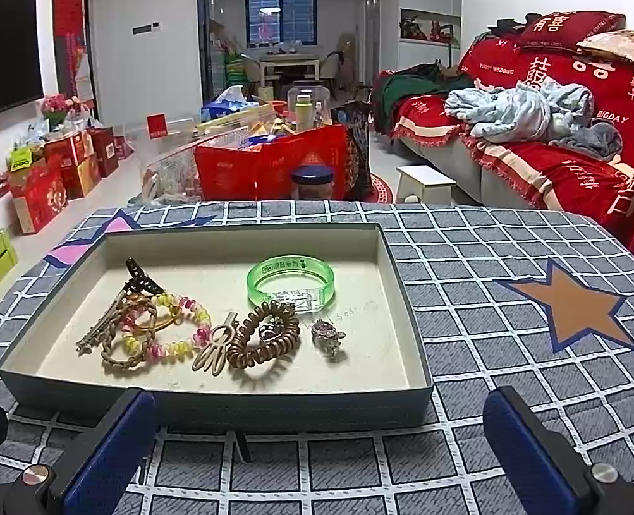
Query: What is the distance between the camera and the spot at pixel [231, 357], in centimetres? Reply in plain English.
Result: The spot at pixel [231, 357] appears at a camera distance of 24.5 centimetres.
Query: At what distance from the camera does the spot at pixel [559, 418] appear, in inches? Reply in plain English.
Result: The spot at pixel [559, 418] sits 8.0 inches from the camera.
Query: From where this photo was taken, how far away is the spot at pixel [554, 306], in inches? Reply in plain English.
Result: In camera coordinates, the spot at pixel [554, 306] has a depth of 12.2 inches.
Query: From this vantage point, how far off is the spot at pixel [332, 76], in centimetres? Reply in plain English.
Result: Relative to the camera, the spot at pixel [332, 76] sits at a depth of 556.2 centimetres.
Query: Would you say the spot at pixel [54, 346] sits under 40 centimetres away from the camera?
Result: yes
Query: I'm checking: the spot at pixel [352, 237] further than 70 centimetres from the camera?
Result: no
